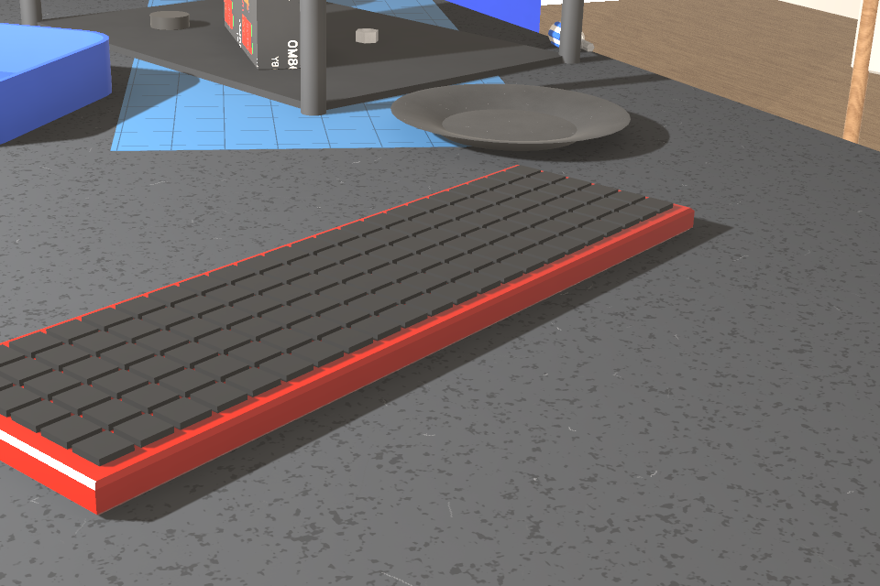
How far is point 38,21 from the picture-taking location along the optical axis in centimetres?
128.5

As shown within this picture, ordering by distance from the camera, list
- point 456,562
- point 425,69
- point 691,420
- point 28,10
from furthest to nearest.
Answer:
point 28,10
point 425,69
point 691,420
point 456,562

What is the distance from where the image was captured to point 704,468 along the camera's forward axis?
1.714 feet

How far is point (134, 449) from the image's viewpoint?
19.39 inches

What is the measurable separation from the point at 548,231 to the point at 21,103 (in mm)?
418

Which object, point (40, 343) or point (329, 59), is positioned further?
point (329, 59)

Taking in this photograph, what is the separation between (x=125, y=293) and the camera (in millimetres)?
671

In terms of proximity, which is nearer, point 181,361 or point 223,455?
point 223,455

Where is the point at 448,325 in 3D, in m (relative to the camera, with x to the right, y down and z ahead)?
(0.004, 0.015, 0.616)

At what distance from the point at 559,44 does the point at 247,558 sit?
0.84 m

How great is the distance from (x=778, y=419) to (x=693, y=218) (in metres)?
0.24

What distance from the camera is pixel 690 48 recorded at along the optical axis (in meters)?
5.73

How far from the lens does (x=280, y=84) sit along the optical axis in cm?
107.5

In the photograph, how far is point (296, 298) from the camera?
629 mm

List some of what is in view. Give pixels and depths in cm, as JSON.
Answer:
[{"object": "keyboard", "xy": [300, 328], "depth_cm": 59.5}, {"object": "nut", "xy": [367, 36], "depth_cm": 123.6}]

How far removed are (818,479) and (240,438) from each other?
0.23 meters

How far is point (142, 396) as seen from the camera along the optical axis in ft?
1.73

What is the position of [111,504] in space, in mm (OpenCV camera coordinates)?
(-118, 76, 478)
